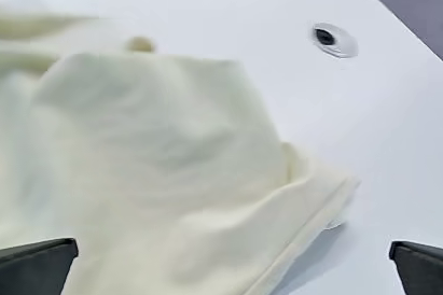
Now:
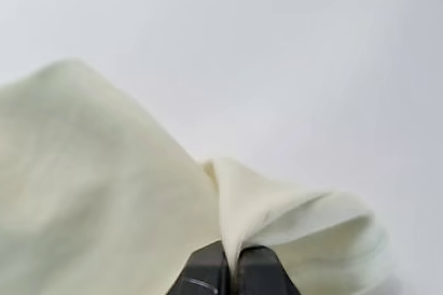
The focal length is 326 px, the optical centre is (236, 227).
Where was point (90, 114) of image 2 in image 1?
[236, 91]
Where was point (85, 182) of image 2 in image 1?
[227, 125]
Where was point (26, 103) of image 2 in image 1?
[202, 70]
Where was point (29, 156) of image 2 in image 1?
[198, 99]
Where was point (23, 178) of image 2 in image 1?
[193, 109]
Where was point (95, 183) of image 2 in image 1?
[232, 127]
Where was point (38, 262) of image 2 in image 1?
[195, 154]
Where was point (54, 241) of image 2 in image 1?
[206, 147]
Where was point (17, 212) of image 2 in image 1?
[188, 125]
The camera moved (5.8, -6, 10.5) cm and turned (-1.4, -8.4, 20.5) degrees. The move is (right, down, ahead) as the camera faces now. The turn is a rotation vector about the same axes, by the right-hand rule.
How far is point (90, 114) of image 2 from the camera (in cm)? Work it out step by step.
In image 1: (236, 91)
Lens distortion: small
Without the rotation = (236, 91) rotated by (1.4, 8.4, -20.5) degrees = (233, 82)
Shift in x = 233 - 90 = 143 px
Pixels from centre = 233 - 236 = -3 px
Depth = (focal length * move right - pixels from centre * move ahead) / shift = (326 * 5.8 - (-3) * 10.5) / 143 = (1890.8 - (-31.5)) / 143 = 1922.3 / 143 = 13.4 cm
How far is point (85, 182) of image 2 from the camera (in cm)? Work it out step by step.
In image 1: (227, 125)
Lens distortion: small
Without the rotation = (227, 125) rotated by (1.4, 8.4, -20.5) degrees = (237, 118)
Shift in x = 237 - 85 = 152 px
Pixels from centre = 237 - 236 = 1 px
Depth = (focal length * move right - pixels from centre * move ahead) / shift = (326 * 5.8 - 1 * 10.5) / 152 = (1890.8 - 10.5) / 152 = 1880.3 / 152 = 12.4 cm
